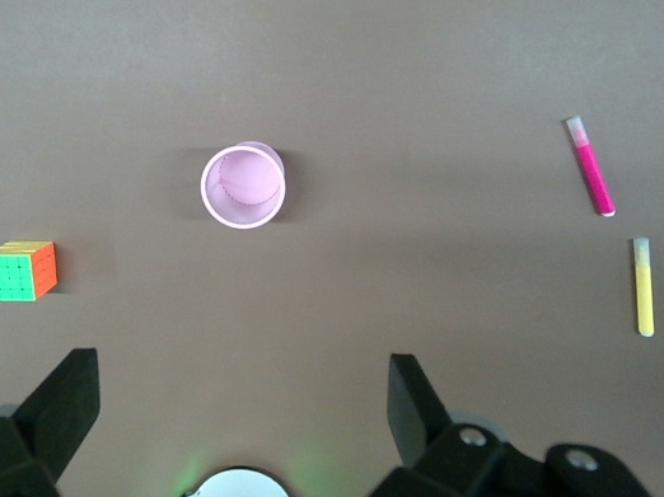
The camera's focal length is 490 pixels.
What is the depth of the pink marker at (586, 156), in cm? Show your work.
Actual size ~ 13.3 cm
Edges: (572, 117), (609, 217)
Size in pixels = sqrt((609 - 572)**2 + (217 - 117)**2) = 107 px
Depth = focal length * actual size / size in pixels = 490 * 13.3 / 107 = 60.9 cm
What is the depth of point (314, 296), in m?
0.649
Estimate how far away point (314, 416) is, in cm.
68.2
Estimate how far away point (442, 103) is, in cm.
59.4
